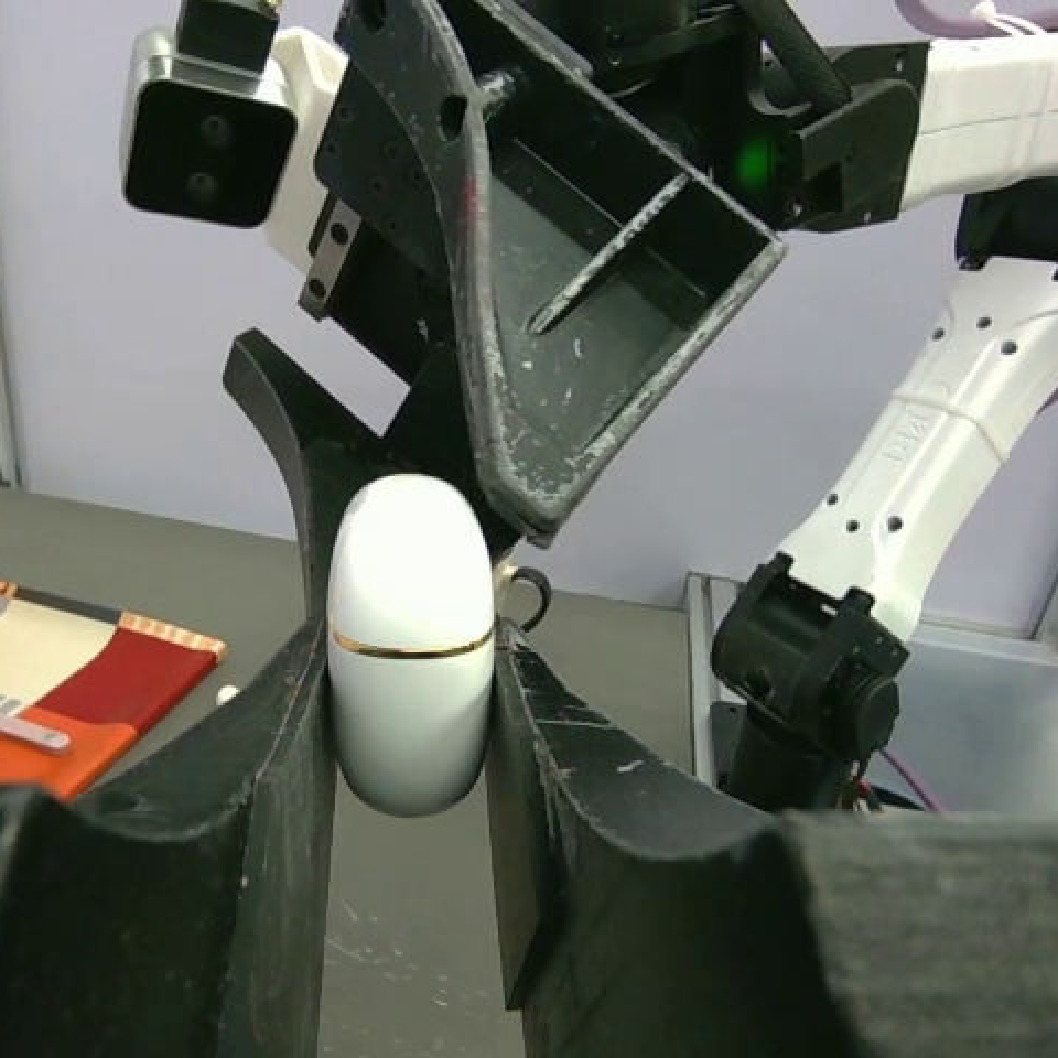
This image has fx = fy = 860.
distance from camera to the white case - 10.6 cm
the white case length estimate - 4.7 cm
width across the white case - 2.2 cm
